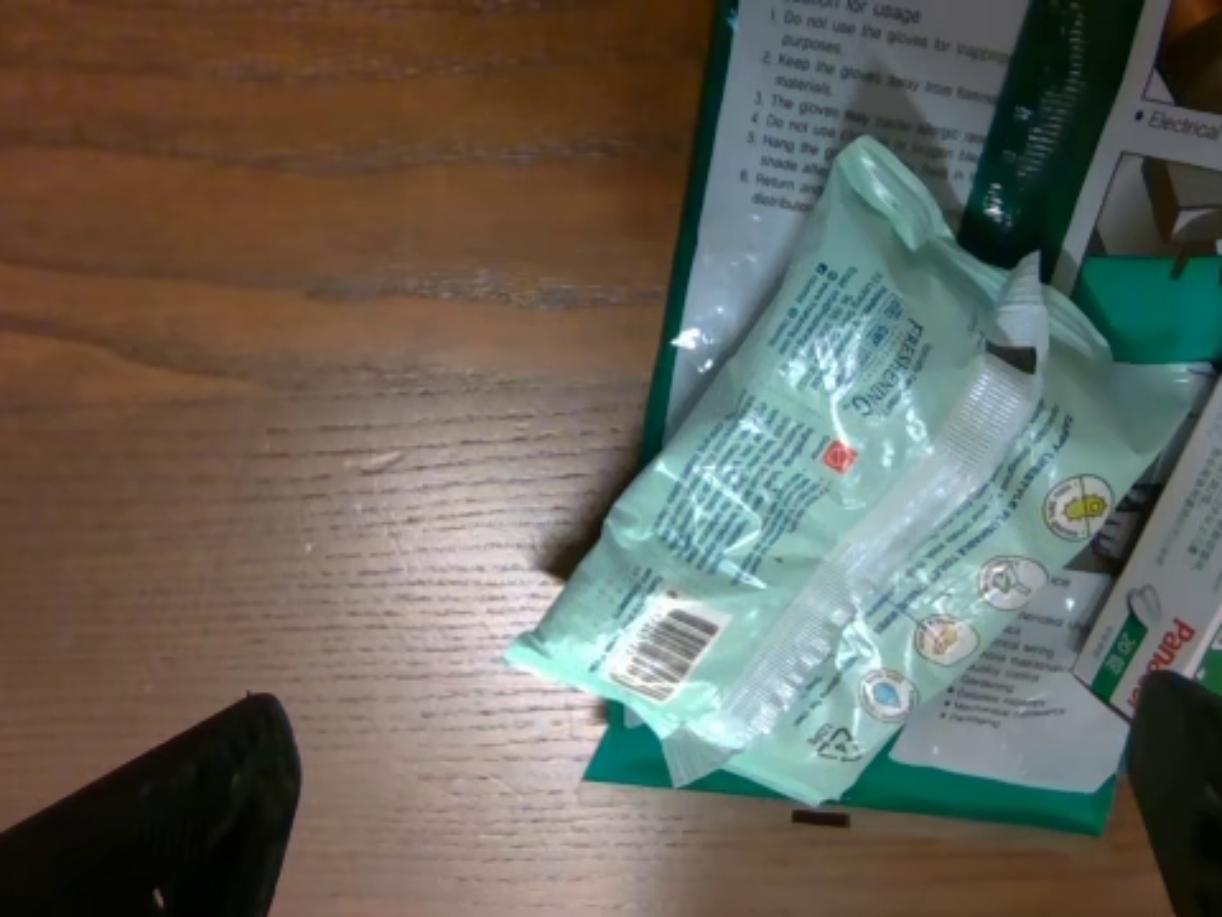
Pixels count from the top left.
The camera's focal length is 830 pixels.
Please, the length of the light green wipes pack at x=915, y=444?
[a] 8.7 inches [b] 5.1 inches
[b]
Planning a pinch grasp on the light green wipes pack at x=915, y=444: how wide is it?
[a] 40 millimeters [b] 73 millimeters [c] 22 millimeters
[b]
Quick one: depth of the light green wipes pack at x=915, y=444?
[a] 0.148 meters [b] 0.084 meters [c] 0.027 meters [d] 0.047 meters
[a]
